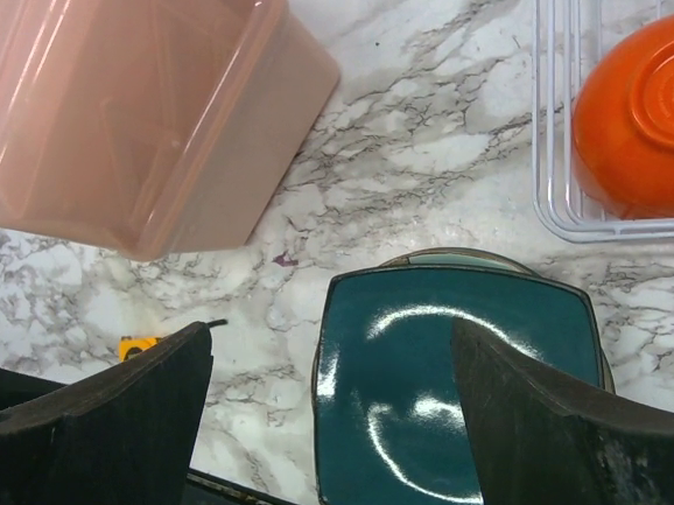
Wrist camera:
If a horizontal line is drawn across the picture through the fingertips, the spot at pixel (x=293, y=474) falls below it.
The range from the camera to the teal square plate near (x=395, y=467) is 309 mm.
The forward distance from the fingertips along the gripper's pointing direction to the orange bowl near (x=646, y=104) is 111 mm.
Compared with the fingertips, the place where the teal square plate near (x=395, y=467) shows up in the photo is lower.
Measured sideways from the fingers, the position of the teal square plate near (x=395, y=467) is 38 mm to the right.
